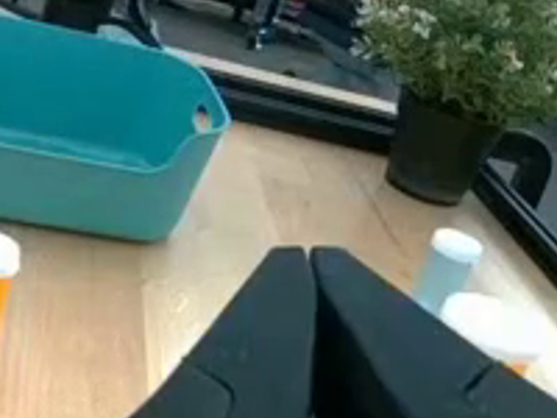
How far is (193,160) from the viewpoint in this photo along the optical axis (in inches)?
19.29

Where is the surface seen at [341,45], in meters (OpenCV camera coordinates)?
(0.254, -0.679, 3.728)

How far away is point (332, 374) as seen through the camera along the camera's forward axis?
0.09 m

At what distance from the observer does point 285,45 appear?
426.4 cm

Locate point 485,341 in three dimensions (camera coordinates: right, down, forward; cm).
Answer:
(8.7, 5.5, 39.7)

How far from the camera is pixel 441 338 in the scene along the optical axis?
8.2 centimetres

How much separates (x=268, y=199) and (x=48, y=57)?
17.9cm

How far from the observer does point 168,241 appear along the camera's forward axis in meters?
0.53

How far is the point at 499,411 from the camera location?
2.71 inches

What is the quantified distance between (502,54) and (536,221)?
5.85 inches

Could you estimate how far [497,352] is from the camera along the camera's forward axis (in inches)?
15.54

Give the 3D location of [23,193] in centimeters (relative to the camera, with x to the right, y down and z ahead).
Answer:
(-13.5, -0.9, 47.1)

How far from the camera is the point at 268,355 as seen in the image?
0.08 metres

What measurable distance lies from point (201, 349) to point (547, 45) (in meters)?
0.60

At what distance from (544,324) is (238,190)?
217 mm

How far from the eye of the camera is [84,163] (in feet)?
1.53

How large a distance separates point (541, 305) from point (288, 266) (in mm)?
547
